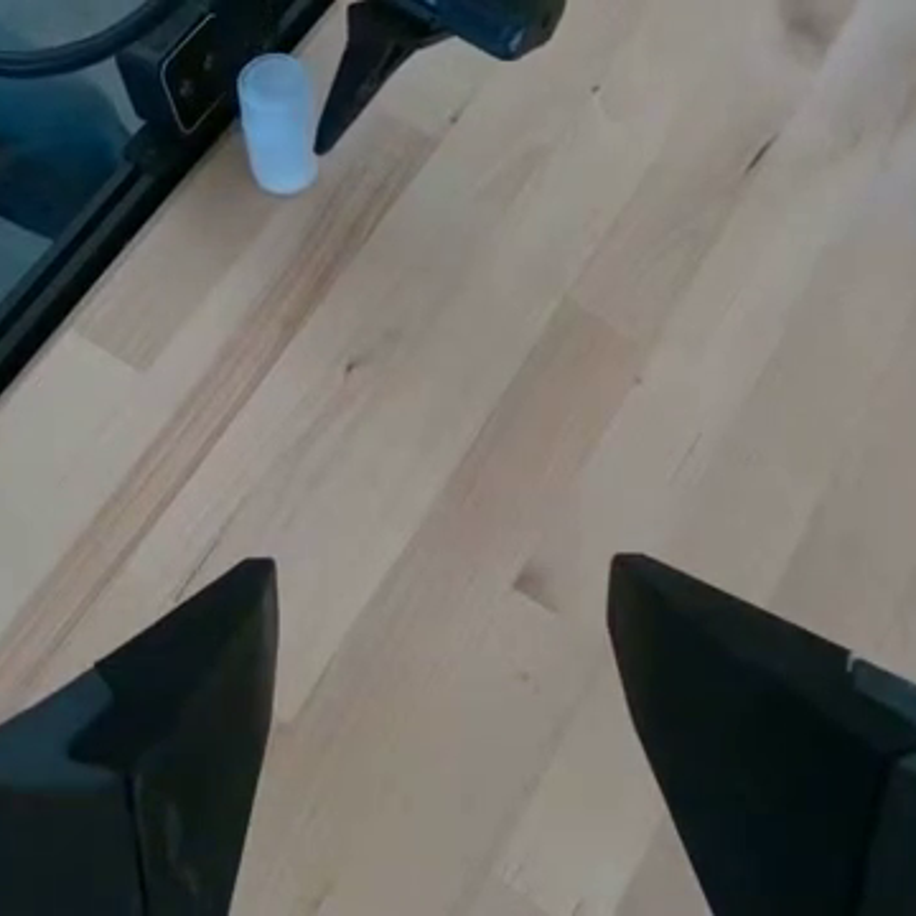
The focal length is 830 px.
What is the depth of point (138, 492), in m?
0.36
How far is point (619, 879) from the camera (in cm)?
31.4
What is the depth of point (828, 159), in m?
0.41
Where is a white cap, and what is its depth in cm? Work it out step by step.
Position in the image: (273, 80)
Opposite edges: (272, 54), (281, 194)
Apparent size = sqrt((281 - 272)^2 + (194 - 54)^2) = 140 px
Real size ≈ 6.4 cm
Depth = focal length * real size / apparent size = 830 * 6.4 / 140 = 37.9 cm
